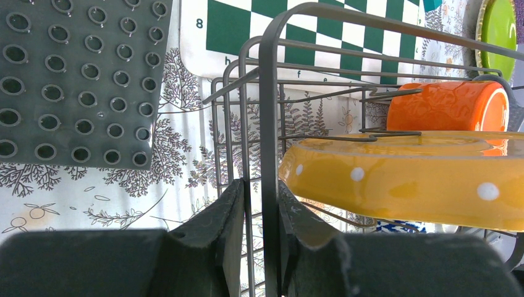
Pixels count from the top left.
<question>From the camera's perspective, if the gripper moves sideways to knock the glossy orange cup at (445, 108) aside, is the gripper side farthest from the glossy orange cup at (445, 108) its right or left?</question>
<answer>left</answer>
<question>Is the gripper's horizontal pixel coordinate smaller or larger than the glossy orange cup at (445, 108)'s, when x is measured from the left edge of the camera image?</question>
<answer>smaller</answer>
